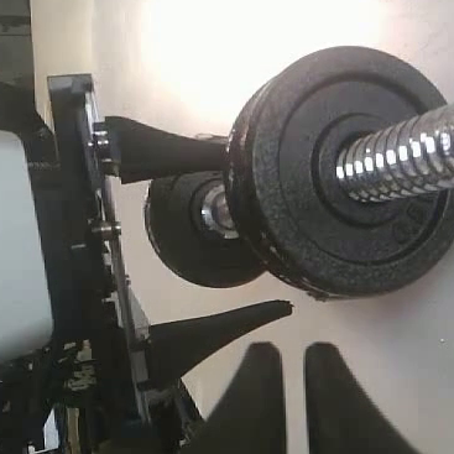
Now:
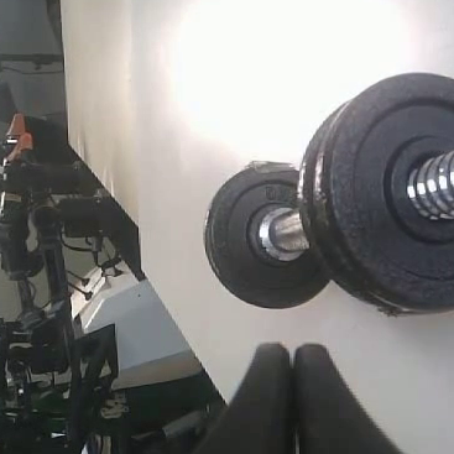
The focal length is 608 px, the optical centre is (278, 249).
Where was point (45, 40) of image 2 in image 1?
[13, 0]
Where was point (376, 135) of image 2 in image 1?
[304, 111]
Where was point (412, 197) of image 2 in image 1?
[341, 178]
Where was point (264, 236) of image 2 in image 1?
[206, 214]
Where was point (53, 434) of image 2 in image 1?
[17, 406]
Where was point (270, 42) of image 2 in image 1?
[224, 9]
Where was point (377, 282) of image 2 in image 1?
[301, 267]
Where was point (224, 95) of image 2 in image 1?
[180, 64]
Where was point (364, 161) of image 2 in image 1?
[290, 139]
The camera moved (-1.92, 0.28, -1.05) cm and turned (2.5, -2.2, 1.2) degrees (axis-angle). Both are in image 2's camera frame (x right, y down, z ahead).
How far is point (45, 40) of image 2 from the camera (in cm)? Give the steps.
Same point in image 1: (13, 0)
Lens distortion: small
With the camera's turn undone = (13, 0) rotated by (-2.5, 2.2, -1.2) degrees = (40, 39)
Disparity in x = 40 − 45 = -5 px, too small to triangulate
Estimated depth ≈ 261.2 cm
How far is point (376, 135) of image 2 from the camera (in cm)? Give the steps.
Same point in image 1: (304, 111)
Lens distortion: small
With the camera's turn undone = (304, 111) rotated by (-2.5, 2.2, -1.2) degrees = (325, 138)
Disparity in x = 325 − 376 = -51 px
Pixels from centre = 325 − 278 = 47 px
Depth = (focal length × move right − pixels from centre × move ahead) / disparity = (608 × (-1.92) − 47 × (-1.05)) / (-51) = (-1167.36 − (-49.35)) / (-51) = -1118.01 / (-51) = 21.9 cm
